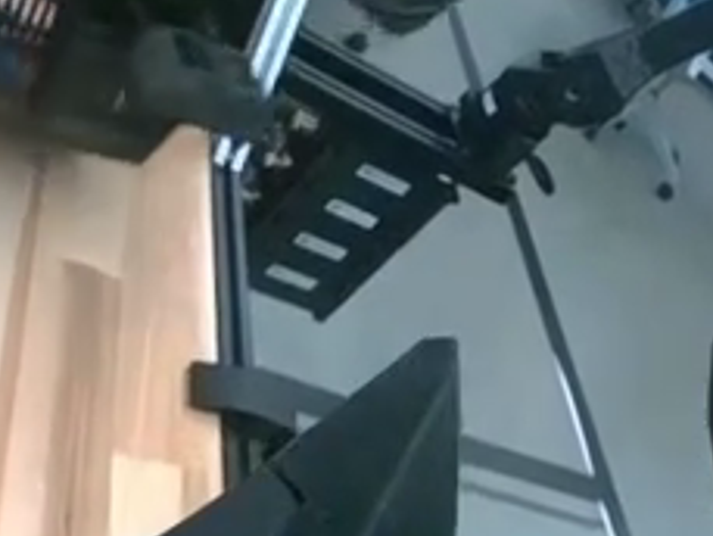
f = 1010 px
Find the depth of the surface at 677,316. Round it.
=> Close to 3.17 meters.
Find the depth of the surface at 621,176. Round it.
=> Close to 3.66 meters.
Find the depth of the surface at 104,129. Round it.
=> Close to 0.52 meters.
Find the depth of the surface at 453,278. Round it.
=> Close to 2.54 meters.
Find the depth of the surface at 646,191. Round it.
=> Close to 3.72 meters.
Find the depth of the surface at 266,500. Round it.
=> Close to 0.07 meters.
